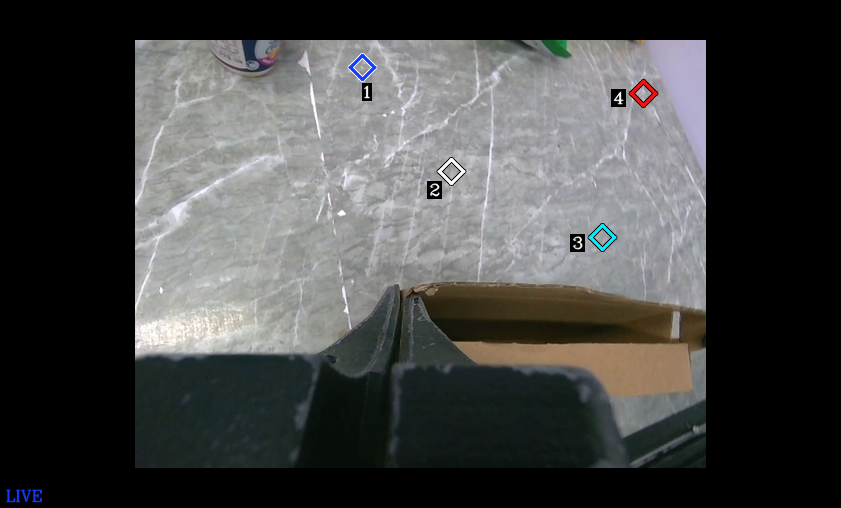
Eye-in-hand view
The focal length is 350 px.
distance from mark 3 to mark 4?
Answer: 31.6 centimetres
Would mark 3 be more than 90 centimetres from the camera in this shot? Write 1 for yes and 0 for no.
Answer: 0
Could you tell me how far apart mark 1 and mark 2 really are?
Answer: 14.4 centimetres
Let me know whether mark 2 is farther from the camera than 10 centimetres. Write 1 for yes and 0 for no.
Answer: 1
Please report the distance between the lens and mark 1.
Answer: 36.3 centimetres
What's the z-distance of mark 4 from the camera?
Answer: 56.2 centimetres
